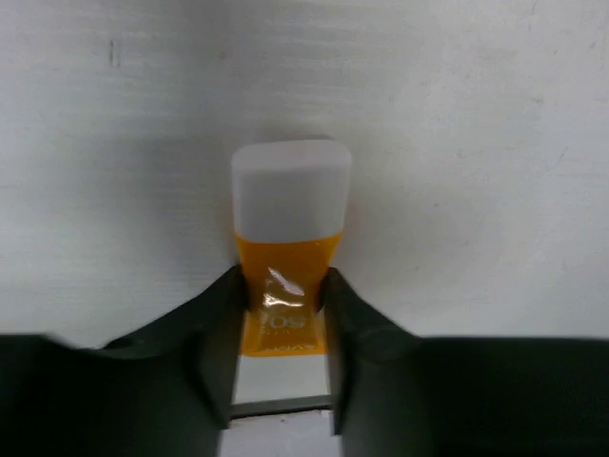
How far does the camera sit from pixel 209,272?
Depth: 14.7 cm.

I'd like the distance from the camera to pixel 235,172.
Approximately 11.5 cm.

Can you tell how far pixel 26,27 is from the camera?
8.4 cm or so.

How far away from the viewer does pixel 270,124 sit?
Somewhere near 11.0 cm.

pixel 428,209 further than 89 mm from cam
Yes.

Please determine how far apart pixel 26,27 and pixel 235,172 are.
It comes to 6.0 cm.

